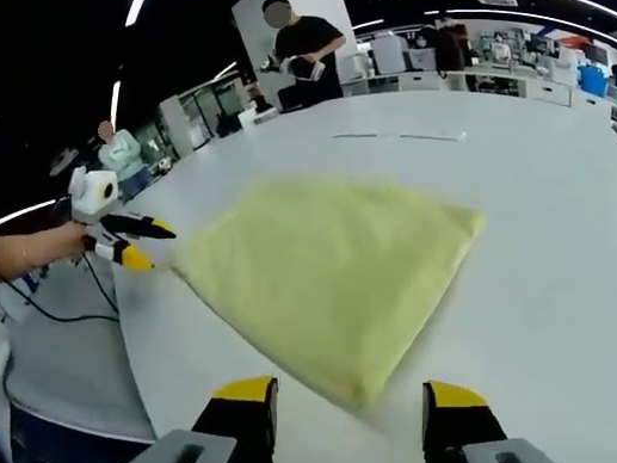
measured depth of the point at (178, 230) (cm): 47.0
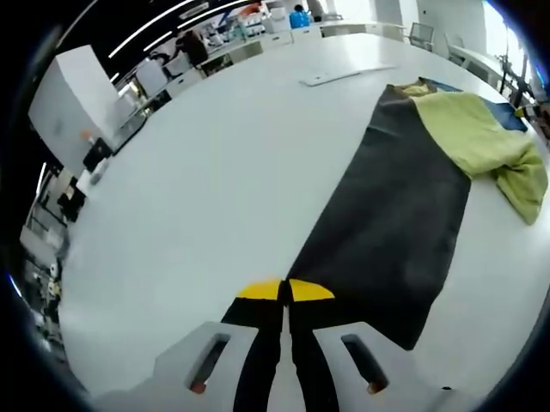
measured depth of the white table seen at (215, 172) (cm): 23.5
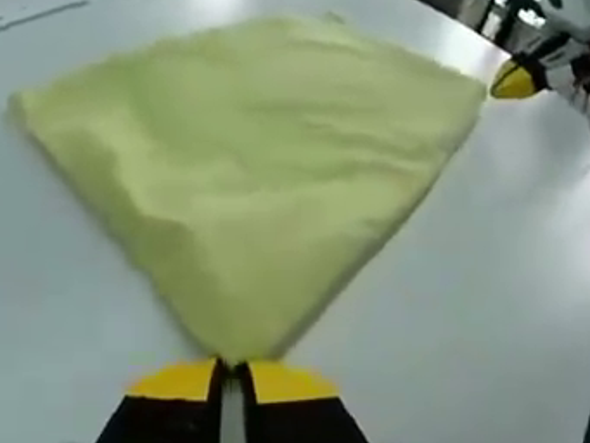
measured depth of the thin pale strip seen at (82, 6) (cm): 29.9
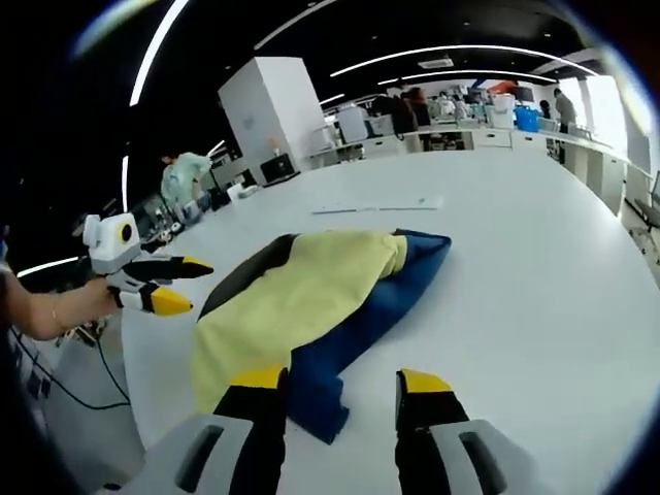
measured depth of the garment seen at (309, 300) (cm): 19.9
